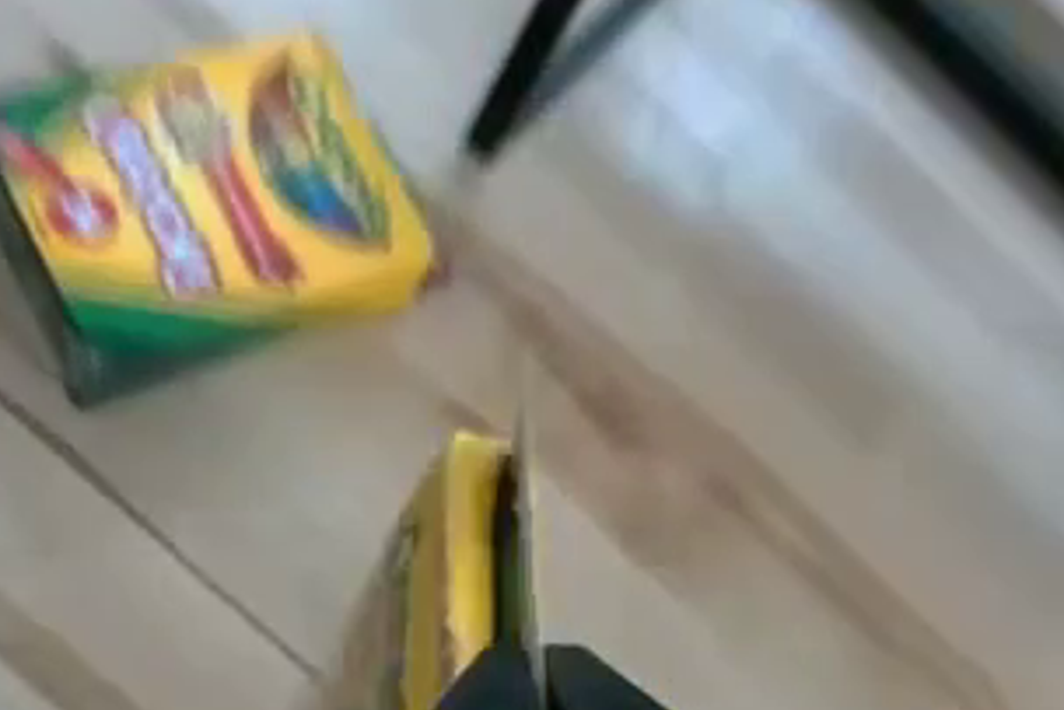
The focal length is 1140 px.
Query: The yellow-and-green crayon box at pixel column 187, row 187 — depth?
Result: About 28.9 cm from the camera.
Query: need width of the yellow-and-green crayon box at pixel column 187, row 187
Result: Probably around 10.4 cm.
